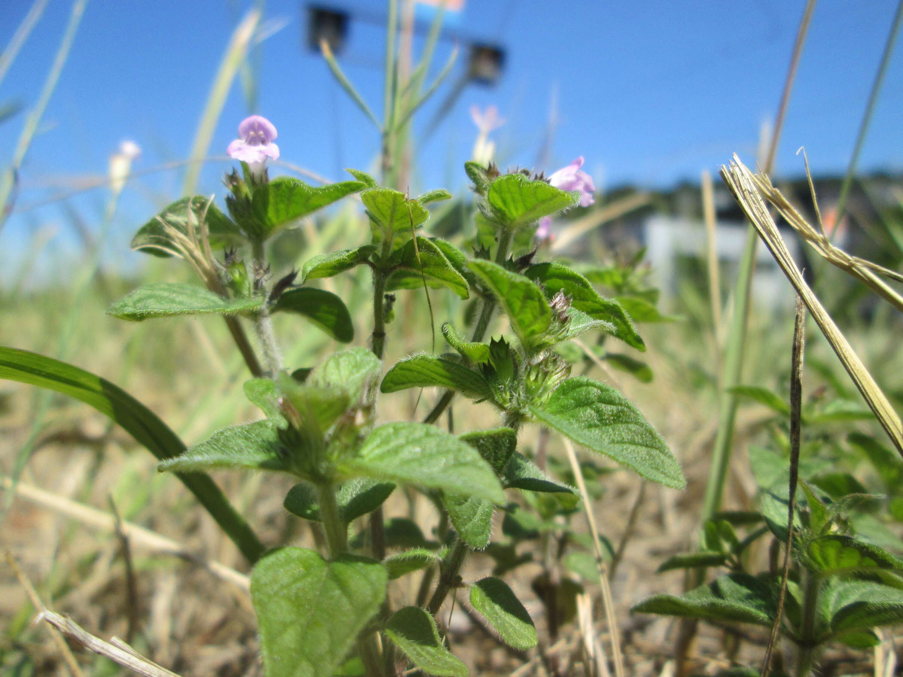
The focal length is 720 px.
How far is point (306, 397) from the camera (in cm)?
9.6
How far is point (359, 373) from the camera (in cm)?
11.3
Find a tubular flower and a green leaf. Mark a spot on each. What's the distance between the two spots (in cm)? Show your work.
Tubular flower: pixel (255, 143), depth ~ 14.0 cm
Green leaf: pixel (426, 460), depth ~ 10.1 cm
Offset in the image plane ~ 6.5 cm
Depth offset = 14.0 - 10.1 = 3.9 cm
Distance = sqrt(offset in the image plane**2 + depth offset**2) = sqrt(6.5**2 + 3.9**2) = 7.6 cm
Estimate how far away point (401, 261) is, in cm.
13.4
